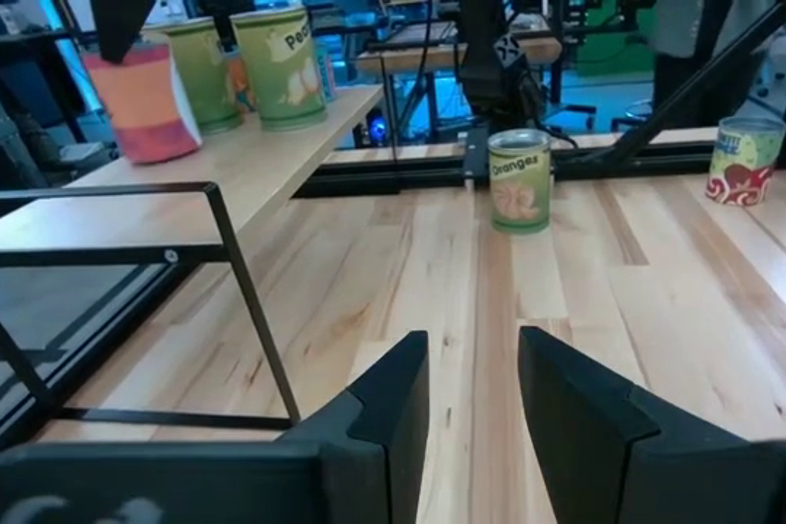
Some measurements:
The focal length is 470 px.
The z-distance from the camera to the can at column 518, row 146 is 0.493 m.
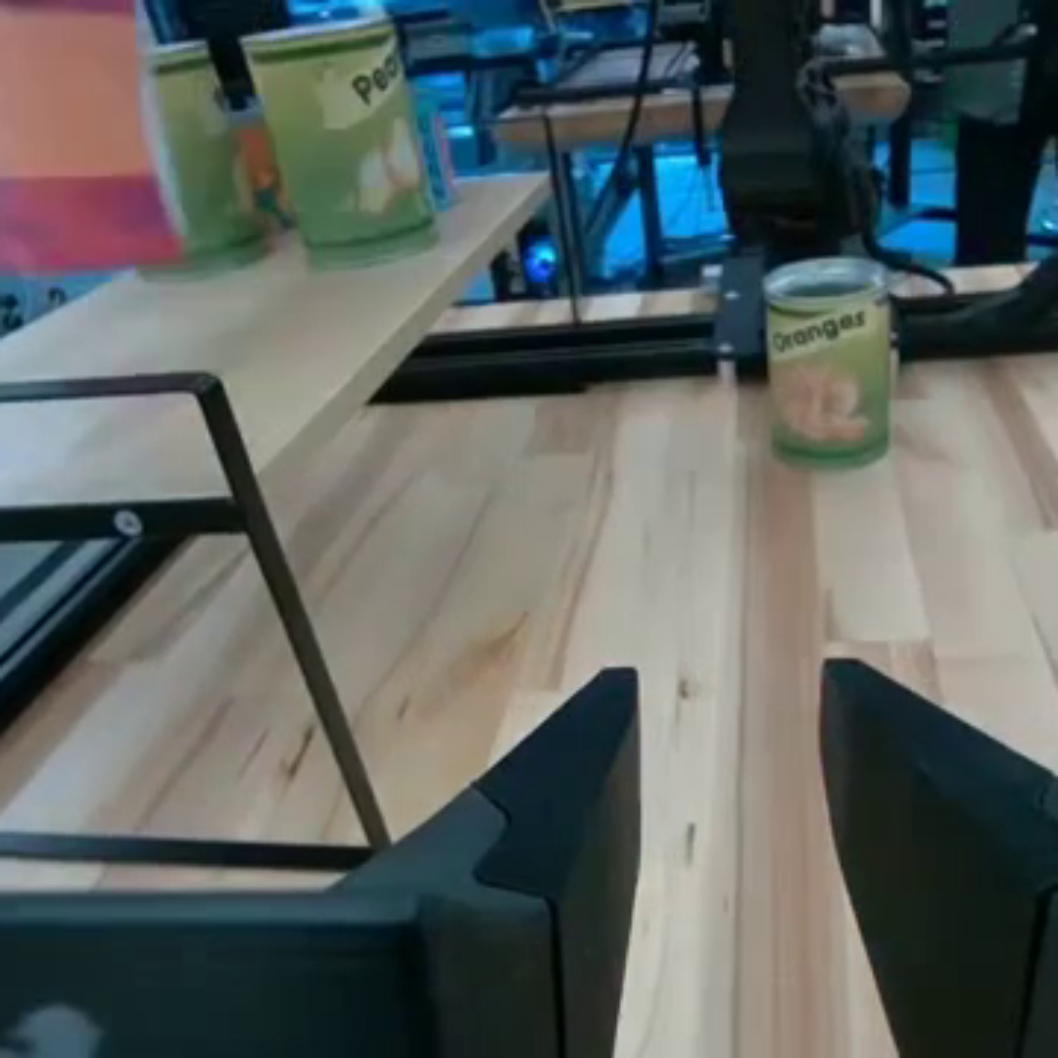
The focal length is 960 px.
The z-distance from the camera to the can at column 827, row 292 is 0.483 m.
